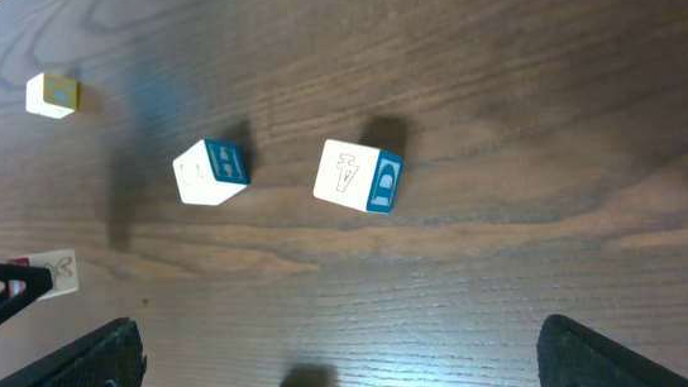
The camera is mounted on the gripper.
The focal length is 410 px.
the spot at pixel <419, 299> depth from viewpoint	20.3 cm.
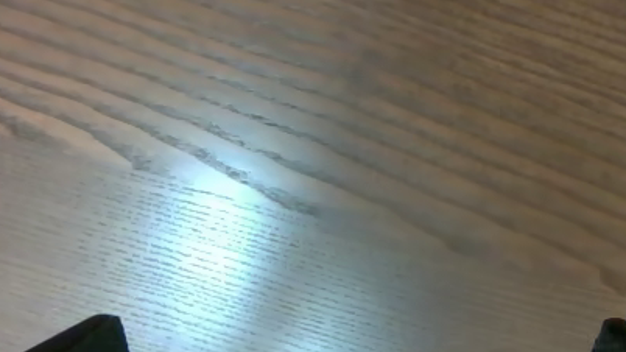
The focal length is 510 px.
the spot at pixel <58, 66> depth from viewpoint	24.6 cm.
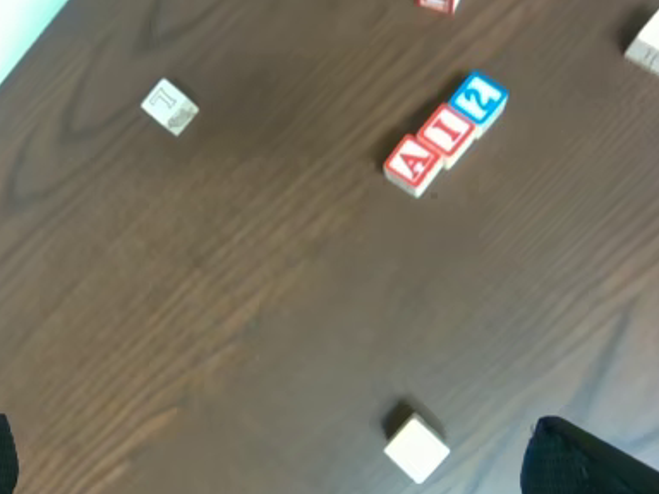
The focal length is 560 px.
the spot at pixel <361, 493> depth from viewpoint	40.4 cm.
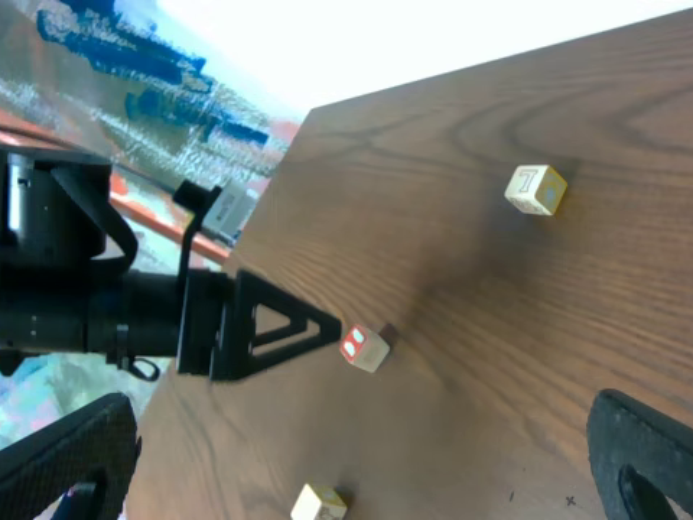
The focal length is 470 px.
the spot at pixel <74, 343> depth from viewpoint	28.7 cm.
